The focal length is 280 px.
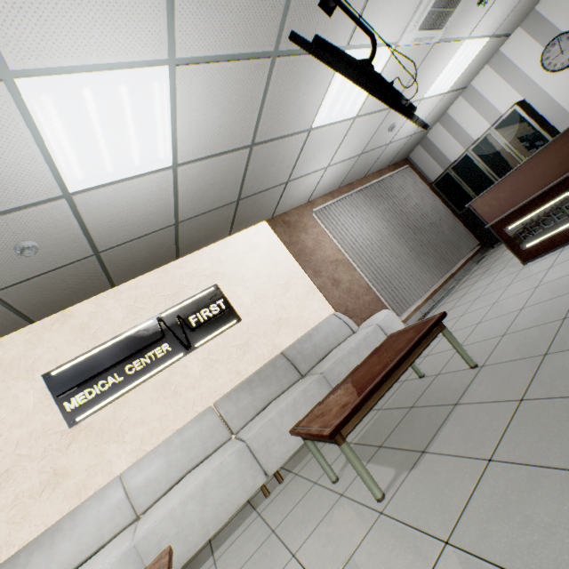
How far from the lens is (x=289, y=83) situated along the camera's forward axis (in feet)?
9.78

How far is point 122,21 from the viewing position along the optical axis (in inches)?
68.2

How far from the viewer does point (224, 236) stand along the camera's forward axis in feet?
16.5

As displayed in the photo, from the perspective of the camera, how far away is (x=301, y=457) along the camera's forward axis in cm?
333

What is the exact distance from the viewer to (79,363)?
363 centimetres

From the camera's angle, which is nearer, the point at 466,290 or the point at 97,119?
the point at 97,119

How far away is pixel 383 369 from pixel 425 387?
0.89m

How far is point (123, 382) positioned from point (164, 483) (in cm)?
131

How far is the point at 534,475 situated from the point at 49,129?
3457 millimetres

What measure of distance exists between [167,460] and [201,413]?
0.61 metres

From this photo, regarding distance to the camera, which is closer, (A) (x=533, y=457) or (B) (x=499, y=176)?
(A) (x=533, y=457)

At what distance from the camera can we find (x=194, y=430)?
357 centimetres

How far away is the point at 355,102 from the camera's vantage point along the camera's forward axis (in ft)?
13.3

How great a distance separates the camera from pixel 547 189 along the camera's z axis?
11.8 ft

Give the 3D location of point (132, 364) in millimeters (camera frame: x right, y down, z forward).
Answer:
(-2037, 1075, 3801)

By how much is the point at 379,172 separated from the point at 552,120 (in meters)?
3.36

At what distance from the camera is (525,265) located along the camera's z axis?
412 centimetres

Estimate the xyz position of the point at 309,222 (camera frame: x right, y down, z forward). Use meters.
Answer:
(0.53, -1.29, 5.92)

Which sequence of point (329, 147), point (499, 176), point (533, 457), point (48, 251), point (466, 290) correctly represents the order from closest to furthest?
1. point (533, 457)
2. point (48, 251)
3. point (329, 147)
4. point (466, 290)
5. point (499, 176)

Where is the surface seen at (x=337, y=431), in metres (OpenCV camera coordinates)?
(0.34, 0.96, 1.85)

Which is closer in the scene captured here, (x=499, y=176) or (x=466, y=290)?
(x=466, y=290)

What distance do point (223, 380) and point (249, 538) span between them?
75.3 inches

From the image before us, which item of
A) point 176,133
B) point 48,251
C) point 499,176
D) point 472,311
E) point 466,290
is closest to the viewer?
point 176,133
